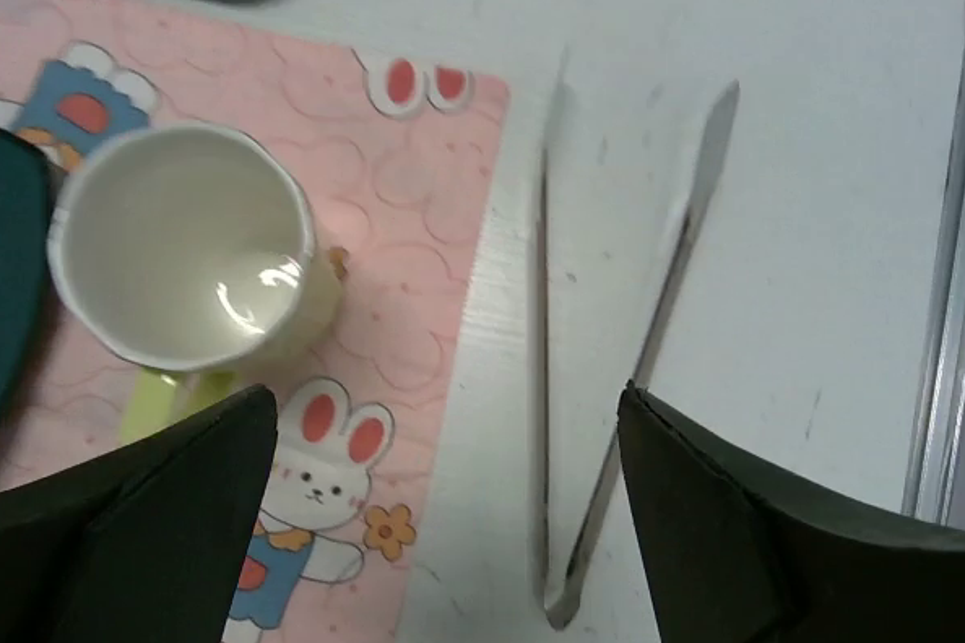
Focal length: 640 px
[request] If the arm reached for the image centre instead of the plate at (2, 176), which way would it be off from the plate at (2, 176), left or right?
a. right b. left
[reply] a. right
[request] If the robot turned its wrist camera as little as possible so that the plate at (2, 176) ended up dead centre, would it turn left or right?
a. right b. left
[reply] b. left
